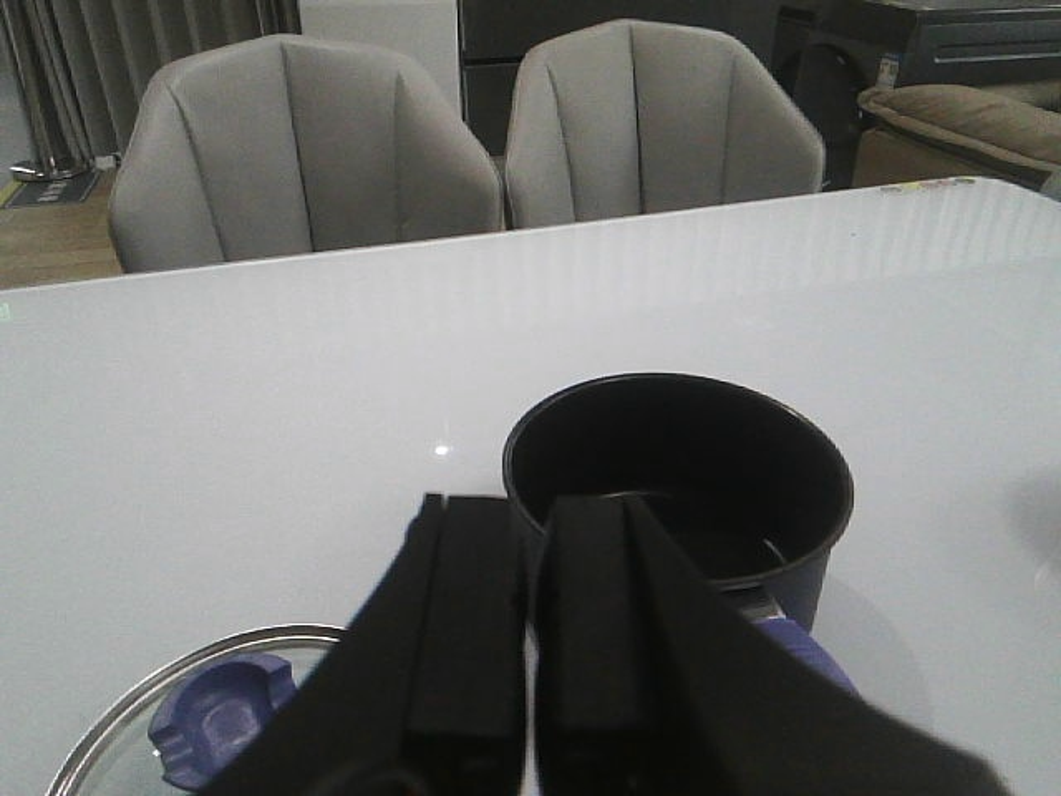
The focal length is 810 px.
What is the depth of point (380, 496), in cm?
53.6
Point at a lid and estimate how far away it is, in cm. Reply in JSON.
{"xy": [194, 712], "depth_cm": 33.3}
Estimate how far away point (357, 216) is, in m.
1.10
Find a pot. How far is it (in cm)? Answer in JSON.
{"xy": [680, 481], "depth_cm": 51.1}
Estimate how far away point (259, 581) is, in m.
0.47
